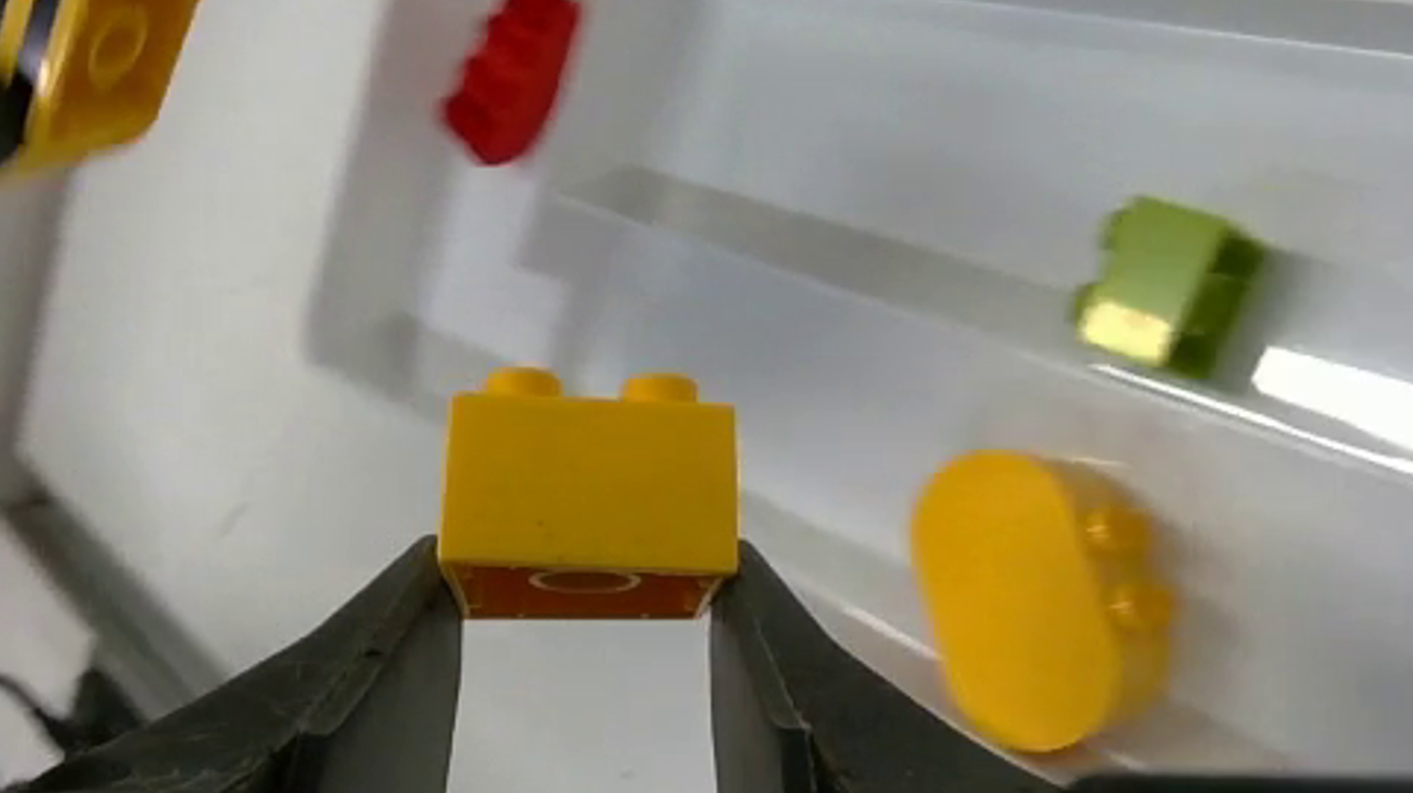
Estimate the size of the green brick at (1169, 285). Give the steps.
Physical size ≈ 3.1 cm
Opposite edges: (1139, 362), (1200, 210)
Size in pixels = √((1200 - 1139)² + (362 - 210)²) = 164 px
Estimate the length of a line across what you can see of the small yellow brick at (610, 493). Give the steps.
Physical size ≈ 3.2 cm
Opposite edges: (442, 493), (738, 493)
Size in pixels = 738 - 442 = 296 px
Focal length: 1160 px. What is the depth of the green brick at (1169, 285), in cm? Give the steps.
Distance from the camera = focal length · physical size / size in pixels = 1160 · 3.1 / 164 = 21.9 cm
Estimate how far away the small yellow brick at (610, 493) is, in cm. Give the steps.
Distance from the camera = focal length · physical size / size in pixels = 1160 · 3.2 / 296 = 12.5 cm
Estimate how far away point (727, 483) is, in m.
0.125
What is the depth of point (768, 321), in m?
0.326
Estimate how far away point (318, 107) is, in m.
0.503
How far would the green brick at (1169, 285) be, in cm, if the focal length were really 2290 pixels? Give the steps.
Distance from the camera = focal length · physical size / size in pixels = 2290 · 3.1 / 164 = 43.3 cm
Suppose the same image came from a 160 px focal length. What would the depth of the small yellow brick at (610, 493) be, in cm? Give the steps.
Distance from the camera = focal length · physical size / size in pixels = 160 · 3.2 / 296 = 1.7 cm
